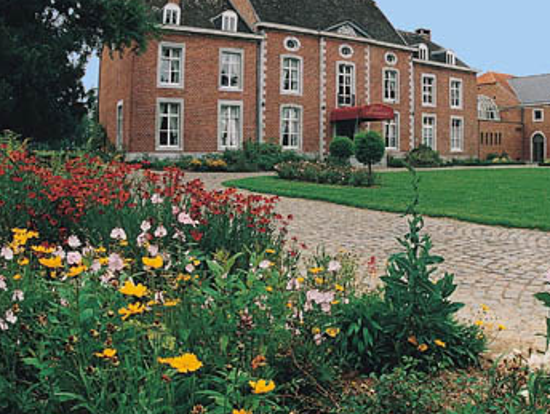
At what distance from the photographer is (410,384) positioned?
284 centimetres

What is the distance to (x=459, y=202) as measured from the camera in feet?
45.1

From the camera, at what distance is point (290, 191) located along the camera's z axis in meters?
15.8

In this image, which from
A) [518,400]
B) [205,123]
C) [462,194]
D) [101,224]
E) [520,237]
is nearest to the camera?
[518,400]

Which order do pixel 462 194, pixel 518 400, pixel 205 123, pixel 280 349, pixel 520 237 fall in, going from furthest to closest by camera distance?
1. pixel 205 123
2. pixel 462 194
3. pixel 520 237
4. pixel 280 349
5. pixel 518 400

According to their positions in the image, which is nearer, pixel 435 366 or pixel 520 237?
pixel 435 366

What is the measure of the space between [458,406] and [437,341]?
705mm

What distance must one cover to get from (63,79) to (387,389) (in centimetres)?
1859

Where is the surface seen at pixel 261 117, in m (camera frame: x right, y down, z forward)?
(-0.61, -4.52, 31.64)

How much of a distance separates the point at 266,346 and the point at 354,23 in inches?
1326

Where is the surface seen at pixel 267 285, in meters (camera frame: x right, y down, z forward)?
(-0.02, 0.42, 3.56)

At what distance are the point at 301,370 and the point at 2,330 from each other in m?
1.27

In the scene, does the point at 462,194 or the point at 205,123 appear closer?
the point at 462,194

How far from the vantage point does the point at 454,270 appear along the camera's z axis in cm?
662

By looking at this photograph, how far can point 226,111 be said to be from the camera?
102ft

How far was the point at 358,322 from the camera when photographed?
3366 millimetres

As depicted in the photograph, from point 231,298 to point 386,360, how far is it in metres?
0.90

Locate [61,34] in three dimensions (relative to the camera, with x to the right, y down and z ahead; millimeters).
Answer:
(-6467, -5374, 20150)

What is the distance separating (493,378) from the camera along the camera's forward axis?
2.78 m

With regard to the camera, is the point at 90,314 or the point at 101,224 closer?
the point at 90,314

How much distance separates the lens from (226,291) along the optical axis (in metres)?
3.40

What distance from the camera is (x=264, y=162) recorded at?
27.2 metres

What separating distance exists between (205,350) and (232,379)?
0.84 ft
